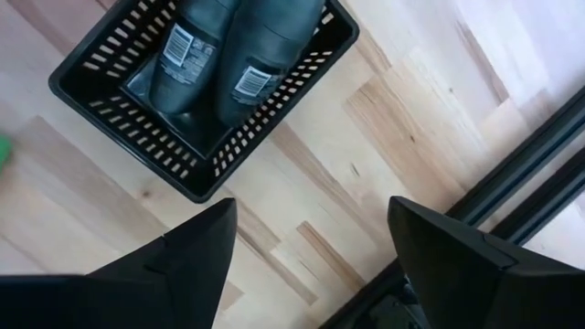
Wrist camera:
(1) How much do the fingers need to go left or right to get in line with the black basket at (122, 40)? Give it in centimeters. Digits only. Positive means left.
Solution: 11
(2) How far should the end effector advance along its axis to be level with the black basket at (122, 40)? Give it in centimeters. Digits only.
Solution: 10
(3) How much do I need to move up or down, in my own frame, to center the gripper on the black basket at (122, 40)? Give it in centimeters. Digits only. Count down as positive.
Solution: -6
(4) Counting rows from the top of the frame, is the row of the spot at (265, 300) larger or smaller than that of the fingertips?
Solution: larger
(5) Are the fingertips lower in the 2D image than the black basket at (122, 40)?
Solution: yes
